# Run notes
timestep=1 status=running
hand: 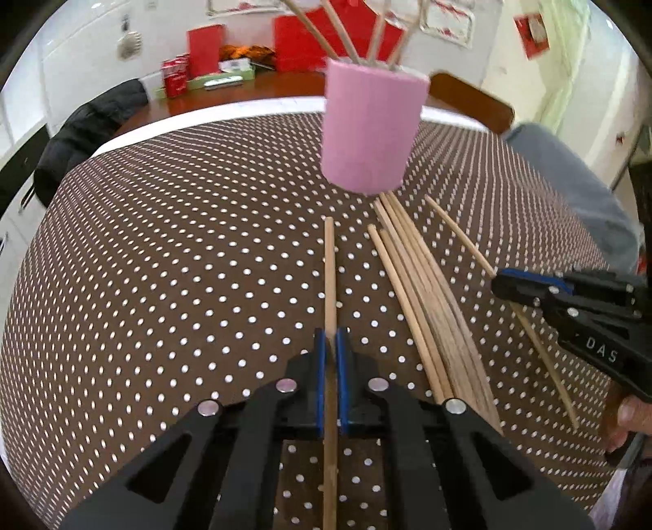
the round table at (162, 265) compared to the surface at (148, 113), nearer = the round table at (162, 265)
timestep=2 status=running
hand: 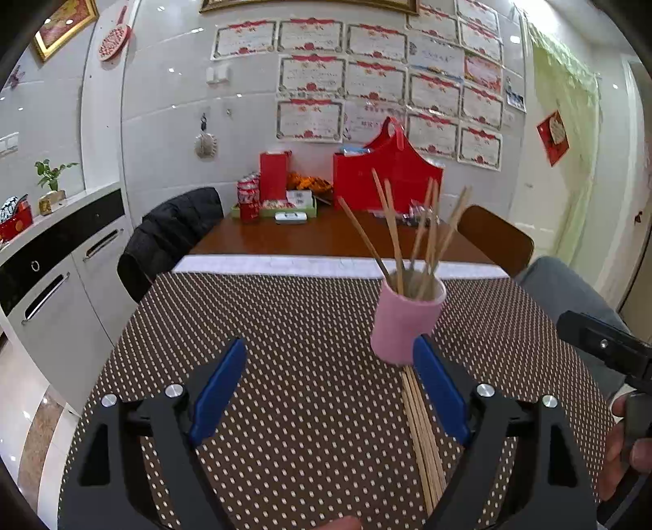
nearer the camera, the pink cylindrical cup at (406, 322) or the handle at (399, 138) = the pink cylindrical cup
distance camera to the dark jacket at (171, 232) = 596 mm
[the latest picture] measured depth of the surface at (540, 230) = 1296 mm
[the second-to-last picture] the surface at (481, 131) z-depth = 389 mm
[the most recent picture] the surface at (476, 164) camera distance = 989 mm
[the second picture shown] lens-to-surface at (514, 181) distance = 1029 mm
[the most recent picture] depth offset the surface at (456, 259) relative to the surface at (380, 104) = -248 mm
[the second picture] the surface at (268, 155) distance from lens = 825 mm
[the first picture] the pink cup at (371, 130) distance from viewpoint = 155 mm
